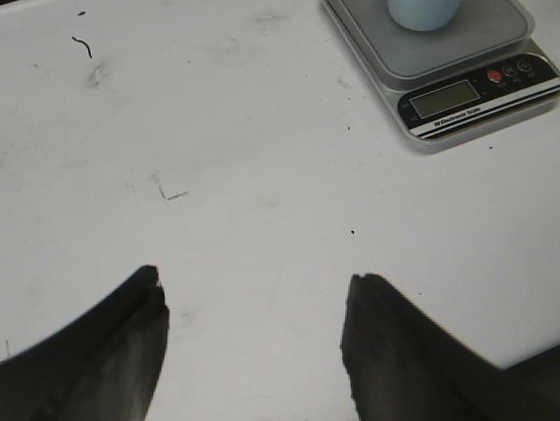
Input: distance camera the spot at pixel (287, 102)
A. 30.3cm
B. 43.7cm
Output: B.
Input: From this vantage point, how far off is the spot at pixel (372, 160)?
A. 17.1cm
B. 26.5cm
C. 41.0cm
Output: C.
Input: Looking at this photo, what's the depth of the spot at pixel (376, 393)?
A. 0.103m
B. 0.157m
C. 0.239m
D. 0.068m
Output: A.
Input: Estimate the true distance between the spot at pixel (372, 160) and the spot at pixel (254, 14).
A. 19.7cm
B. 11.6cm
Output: A.
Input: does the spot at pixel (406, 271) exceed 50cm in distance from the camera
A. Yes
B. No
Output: B.
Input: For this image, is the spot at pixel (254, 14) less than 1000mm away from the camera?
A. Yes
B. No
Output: A.
